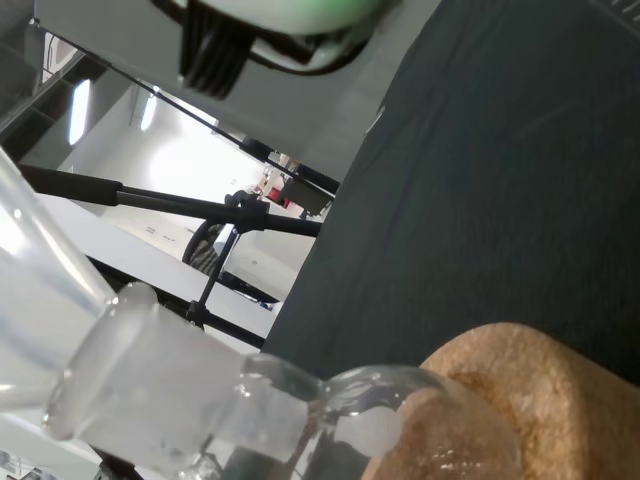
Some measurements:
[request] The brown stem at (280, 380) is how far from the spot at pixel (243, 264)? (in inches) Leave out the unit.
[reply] Can't see any brown stem.
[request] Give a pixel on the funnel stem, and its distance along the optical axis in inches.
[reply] (130, 370), 3.5 in
